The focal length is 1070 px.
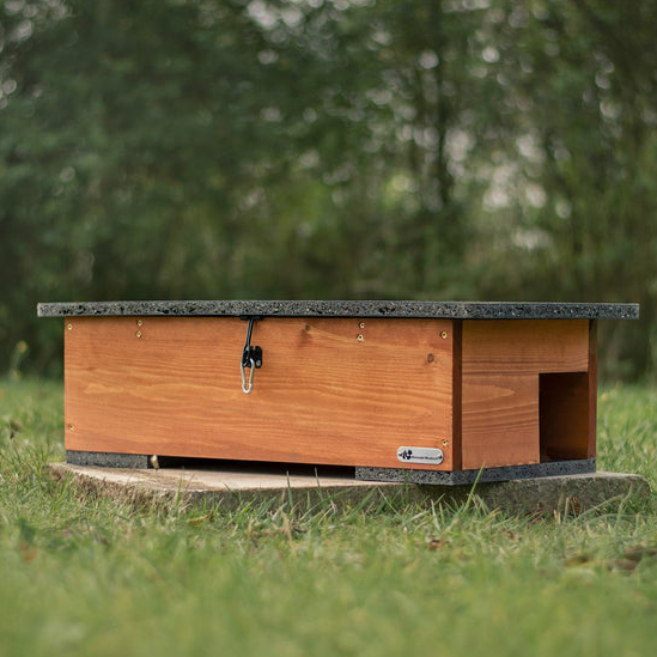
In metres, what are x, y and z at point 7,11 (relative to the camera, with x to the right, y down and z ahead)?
(-2.62, -2.59, 8.73)

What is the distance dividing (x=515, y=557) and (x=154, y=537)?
0.85 metres

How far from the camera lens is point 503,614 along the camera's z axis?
196 centimetres

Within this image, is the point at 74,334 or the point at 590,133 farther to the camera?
the point at 590,133

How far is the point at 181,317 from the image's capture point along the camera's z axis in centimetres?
344

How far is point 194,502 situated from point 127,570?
74 cm

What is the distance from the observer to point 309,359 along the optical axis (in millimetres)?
3238

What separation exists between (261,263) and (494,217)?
2033 millimetres

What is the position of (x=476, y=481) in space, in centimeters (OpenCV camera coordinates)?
(43, 44, 306)

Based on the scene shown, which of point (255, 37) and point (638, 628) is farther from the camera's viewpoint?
point (255, 37)

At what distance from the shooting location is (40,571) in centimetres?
220

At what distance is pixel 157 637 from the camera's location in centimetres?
178

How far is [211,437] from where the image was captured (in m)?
3.39

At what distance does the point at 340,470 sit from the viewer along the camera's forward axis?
337 centimetres

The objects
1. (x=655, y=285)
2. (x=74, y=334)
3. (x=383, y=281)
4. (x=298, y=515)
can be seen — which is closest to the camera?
(x=298, y=515)

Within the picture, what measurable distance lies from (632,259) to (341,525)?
5289 millimetres

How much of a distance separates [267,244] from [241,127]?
1.08 meters

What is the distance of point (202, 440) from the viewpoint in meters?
3.40

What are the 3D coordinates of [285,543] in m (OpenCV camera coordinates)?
(-0.11, 0.53, 2.62)

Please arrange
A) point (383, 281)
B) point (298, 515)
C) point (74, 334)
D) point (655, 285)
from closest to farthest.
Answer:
1. point (298, 515)
2. point (74, 334)
3. point (655, 285)
4. point (383, 281)

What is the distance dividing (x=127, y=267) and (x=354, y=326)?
20.0 feet

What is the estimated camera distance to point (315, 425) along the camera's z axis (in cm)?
323
